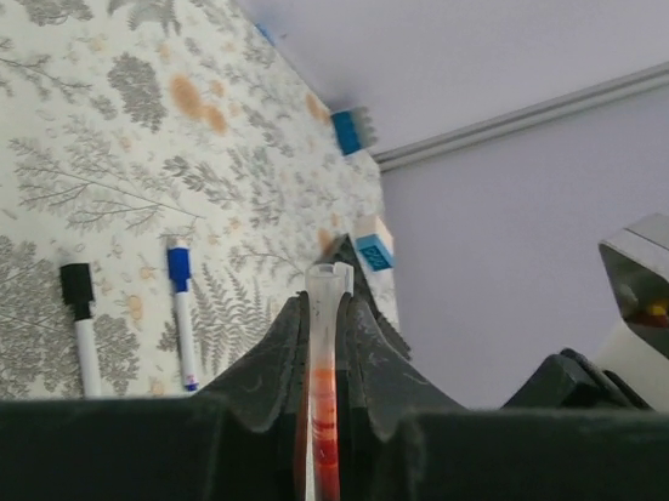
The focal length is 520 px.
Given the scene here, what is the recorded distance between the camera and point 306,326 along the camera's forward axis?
0.116 meters

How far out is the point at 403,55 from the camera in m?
0.726

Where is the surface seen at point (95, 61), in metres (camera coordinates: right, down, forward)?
(-0.169, -0.134, 0.367)

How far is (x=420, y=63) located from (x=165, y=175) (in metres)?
0.476

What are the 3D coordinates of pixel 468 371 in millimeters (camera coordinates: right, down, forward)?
(209, 189, 815)

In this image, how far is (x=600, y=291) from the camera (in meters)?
0.769

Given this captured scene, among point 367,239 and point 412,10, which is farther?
point 367,239

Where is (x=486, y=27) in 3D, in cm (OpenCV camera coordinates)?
(20.3, -29.9, 69.0)

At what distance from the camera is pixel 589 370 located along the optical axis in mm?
187

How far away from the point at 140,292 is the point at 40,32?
0.586 ft

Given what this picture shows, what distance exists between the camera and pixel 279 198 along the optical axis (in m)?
0.573

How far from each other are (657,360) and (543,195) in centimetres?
71.8

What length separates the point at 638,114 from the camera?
82.0 centimetres

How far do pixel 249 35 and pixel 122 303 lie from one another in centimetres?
38.5

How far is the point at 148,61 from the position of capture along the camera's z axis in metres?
0.421

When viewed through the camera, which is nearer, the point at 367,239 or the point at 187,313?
the point at 187,313

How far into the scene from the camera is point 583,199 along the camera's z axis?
2.682 ft

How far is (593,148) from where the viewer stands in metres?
0.835

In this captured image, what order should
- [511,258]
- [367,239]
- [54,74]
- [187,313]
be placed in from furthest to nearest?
[511,258]
[367,239]
[187,313]
[54,74]

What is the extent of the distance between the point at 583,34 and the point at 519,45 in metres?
0.090

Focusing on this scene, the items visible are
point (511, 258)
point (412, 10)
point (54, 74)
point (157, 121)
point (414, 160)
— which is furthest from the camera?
point (414, 160)

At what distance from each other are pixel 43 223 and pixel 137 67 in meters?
0.168

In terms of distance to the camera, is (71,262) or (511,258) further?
(511,258)
